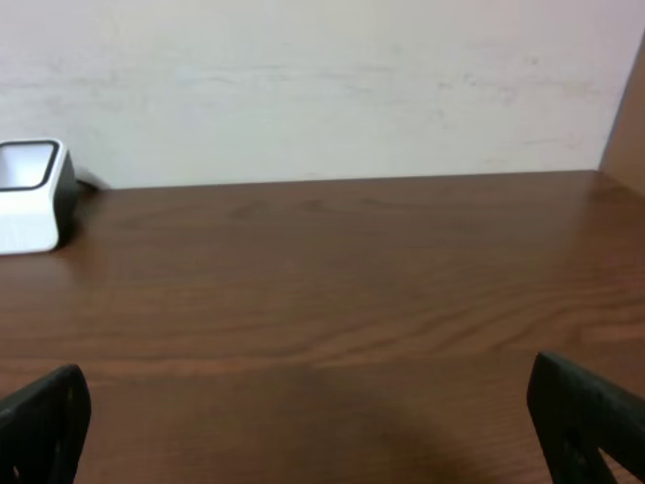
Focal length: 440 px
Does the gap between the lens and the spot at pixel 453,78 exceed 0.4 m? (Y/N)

Y

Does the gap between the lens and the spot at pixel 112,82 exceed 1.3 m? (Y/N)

N

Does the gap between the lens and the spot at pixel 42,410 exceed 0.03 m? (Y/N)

Y

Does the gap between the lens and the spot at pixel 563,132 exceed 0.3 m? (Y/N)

Y

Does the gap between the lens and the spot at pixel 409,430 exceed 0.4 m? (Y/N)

N

